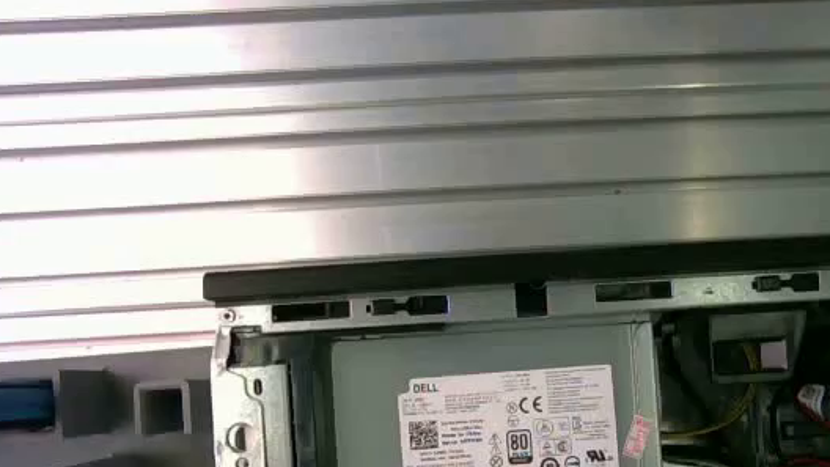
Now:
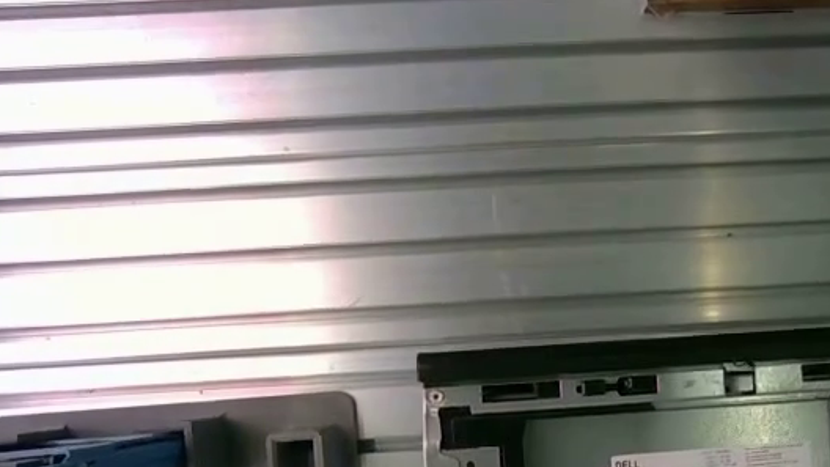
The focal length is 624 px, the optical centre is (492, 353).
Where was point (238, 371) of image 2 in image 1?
[122, 327]
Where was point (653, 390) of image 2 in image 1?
[443, 310]
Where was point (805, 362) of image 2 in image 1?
[598, 282]
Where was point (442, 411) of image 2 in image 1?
[233, 330]
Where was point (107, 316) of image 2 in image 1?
out of view
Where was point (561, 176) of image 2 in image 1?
[445, 133]
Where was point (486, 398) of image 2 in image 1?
[277, 318]
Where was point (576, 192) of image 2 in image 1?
[459, 149]
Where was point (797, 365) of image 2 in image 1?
[591, 285]
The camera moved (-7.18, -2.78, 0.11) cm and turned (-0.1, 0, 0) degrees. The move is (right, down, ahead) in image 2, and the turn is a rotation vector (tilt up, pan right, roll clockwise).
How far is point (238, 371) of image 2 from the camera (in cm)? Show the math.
In image 1: (122, 327)
Lens distortion: small
Without the rotation = (122, 327) rotated by (0.1, 0, 0) degrees = (122, 326)
Shift in x = 122 - 238 = -116 px
Pixels from centre = 122 - 492 = -370 px
Depth = (focal length · move right - pixels from centre · move ahead) / shift = (624 · (-7.18) - (-370) · 0.11) / (-116) = (-4480.32 - (-40.7)) / (-116) = -4439.62 / (-116) = 38.3 cm
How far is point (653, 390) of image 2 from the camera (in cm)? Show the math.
In image 1: (443, 310)
Lens distortion: small
Without the rotation = (443, 310) rotated by (0.1, 0, 0) degrees = (443, 309)
Shift in x = 443 - 653 = -210 px
Pixels from centre = 443 - 492 = -49 px
Depth = (focal length · move right - pixels from centre · move ahead) / shift = (624 · (-7.18) - (-49) · 0.11) / (-210) = (-4480.32 - (-5.39)) / (-210) = -4474.93 / (-210) = 21.3 cm
